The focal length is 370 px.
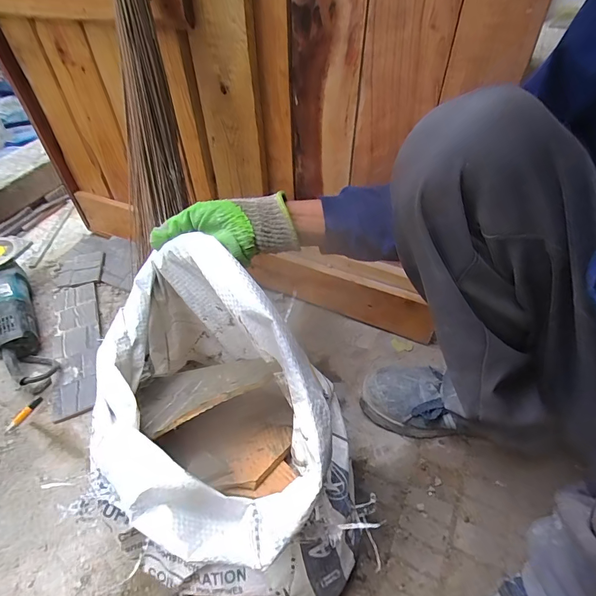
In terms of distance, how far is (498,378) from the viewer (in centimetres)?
34.1

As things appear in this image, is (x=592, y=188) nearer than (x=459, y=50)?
Yes

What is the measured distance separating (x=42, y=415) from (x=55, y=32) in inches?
23.12

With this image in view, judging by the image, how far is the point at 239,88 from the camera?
0.504 meters

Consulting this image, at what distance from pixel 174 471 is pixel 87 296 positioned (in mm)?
543

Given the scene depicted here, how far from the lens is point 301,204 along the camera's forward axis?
0.428 m

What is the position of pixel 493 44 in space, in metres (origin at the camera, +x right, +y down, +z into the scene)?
(0.198, -0.257, 0.373)

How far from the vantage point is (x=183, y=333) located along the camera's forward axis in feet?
1.732

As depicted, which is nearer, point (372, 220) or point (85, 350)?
point (372, 220)

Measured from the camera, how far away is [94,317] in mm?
691

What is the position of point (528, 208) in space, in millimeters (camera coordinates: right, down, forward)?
(151, -59, 240)

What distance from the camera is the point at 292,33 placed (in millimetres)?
460

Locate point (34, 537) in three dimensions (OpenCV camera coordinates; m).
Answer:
(-0.323, 0.294, 0.451)

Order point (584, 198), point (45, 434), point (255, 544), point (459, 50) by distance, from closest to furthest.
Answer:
point (584, 198) < point (255, 544) < point (459, 50) < point (45, 434)

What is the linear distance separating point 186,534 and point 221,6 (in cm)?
55.3

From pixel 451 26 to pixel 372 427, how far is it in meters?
0.499

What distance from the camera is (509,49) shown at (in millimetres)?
371

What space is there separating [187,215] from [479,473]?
503mm

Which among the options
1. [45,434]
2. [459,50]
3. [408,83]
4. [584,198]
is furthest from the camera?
[45,434]

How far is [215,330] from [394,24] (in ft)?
1.321

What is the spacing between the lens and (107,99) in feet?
2.107

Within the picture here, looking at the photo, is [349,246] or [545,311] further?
[349,246]

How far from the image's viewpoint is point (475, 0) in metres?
0.358
